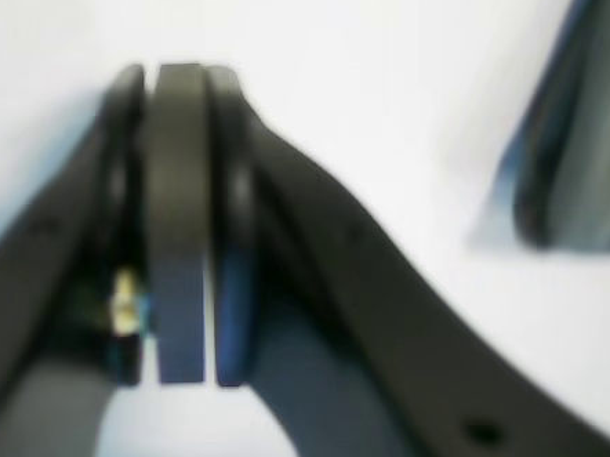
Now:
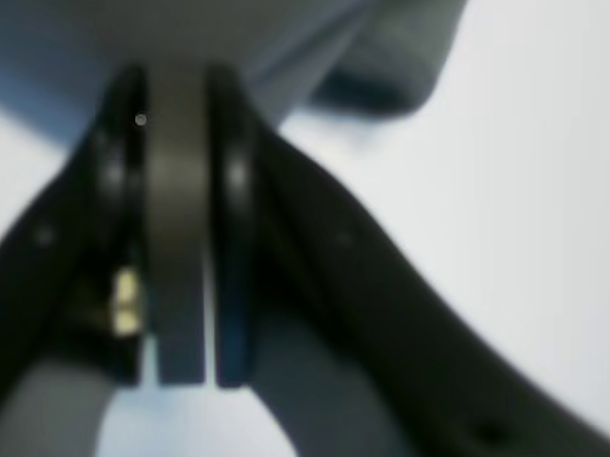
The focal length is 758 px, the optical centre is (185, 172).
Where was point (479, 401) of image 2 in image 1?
on the gripper
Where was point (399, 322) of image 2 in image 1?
on the gripper
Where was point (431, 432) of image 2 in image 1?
on the gripper
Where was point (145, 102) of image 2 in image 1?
on the gripper
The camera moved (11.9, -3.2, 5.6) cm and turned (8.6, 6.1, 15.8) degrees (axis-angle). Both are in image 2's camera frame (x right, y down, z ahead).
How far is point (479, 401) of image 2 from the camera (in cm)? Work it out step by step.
In image 1: it moves with the camera, so can't triangulate
Depth by eye ~ 6.0 cm
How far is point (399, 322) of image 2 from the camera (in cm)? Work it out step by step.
In image 1: it moves with the camera, so can't triangulate
Depth by eye ~ 6.9 cm
